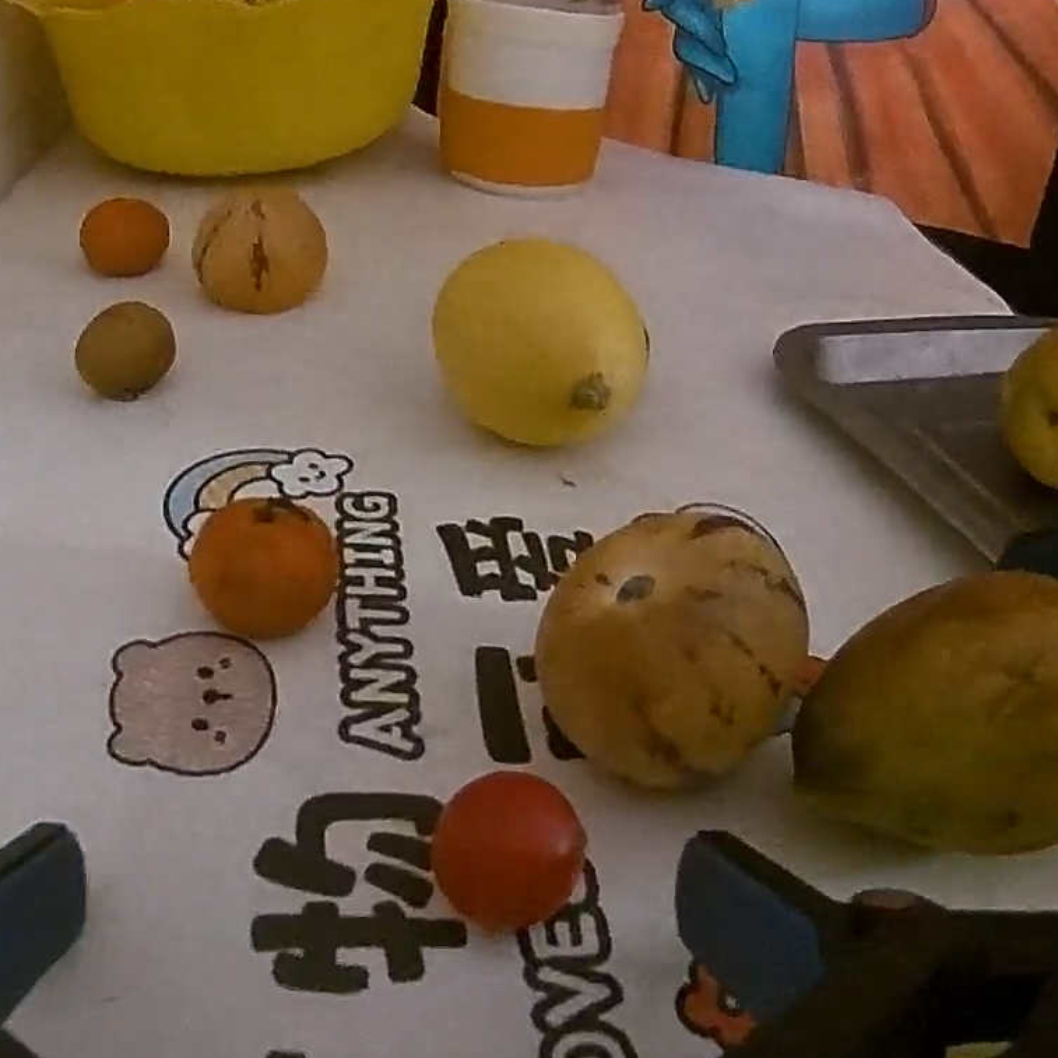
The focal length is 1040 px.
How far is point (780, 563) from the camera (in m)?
0.17
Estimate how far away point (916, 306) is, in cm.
40.4
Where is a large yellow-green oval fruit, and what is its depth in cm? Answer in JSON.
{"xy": [980, 716], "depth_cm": 14.5}
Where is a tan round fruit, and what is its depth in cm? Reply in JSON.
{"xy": [668, 653], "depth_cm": 15.8}
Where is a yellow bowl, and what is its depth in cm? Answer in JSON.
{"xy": [179, 84], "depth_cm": 38.3}
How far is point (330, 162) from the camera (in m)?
0.47
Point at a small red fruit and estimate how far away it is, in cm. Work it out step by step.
Position in the image: (506, 842)
Edges: (465, 787), (551, 916)
Size in pixels = sqrt((551 - 465)^2 + (916 - 787)^2) = 155 px
Physical size ≈ 2.4 cm
Depth = focal length * physical size / size in pixels = 1040 * 2.4 / 155 = 16.1 cm
